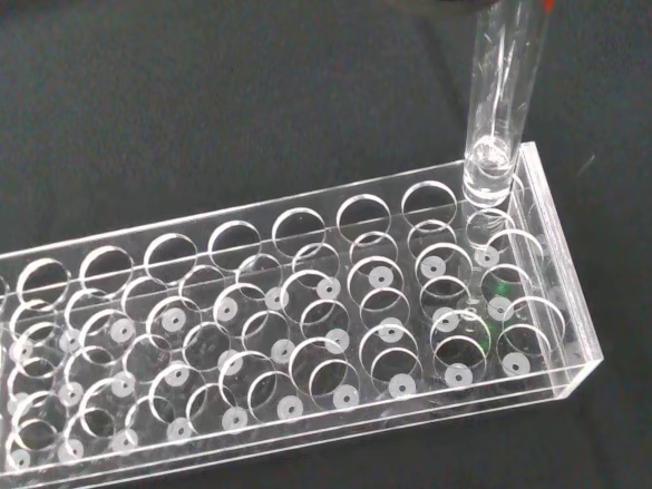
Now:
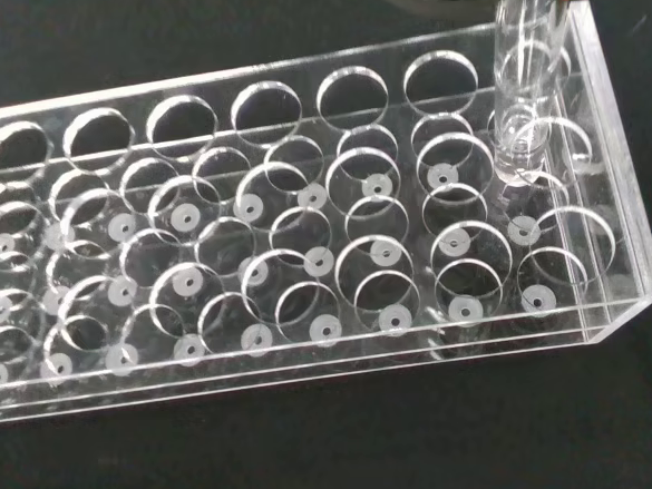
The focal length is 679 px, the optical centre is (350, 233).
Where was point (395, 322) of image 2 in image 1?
[402, 388]
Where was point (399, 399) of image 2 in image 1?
[404, 453]
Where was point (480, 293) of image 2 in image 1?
[469, 363]
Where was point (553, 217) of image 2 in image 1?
[522, 302]
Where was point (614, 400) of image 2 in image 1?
[578, 452]
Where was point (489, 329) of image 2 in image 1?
[479, 391]
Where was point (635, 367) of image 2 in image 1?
[594, 424]
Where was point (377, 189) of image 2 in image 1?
[381, 279]
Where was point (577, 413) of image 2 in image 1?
[548, 463]
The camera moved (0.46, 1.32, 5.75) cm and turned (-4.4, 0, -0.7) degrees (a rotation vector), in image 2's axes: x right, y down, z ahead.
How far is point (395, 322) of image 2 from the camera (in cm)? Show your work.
In image 1: (402, 388)
Lens distortion: small
Corrected for the turn = (402, 388) rotated by (4.4, 0, 0.7) degrees = (400, 335)
Parallax in y = 335 - 322 = 13 px
Pixels from centre = 335 - 233 = 102 px
Depth = (focal length * move down - pixels from centre * move ahead) / parallax = (679 * 1.32 - 102 * 5.75) / 13 = (896.28 - 586.5) / 13 = 309.78 / 13 = 23.8 cm
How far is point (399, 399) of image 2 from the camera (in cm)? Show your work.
In image 1: (404, 453)
Lens distortion: small
Corrected for the turn = (404, 453) rotated by (4.4, 0, 0.7) degrees = (401, 397)
Parallax in x = 401 - 399 = 2 px, too small to triangulate
Estimated depth ~ 22.5 cm
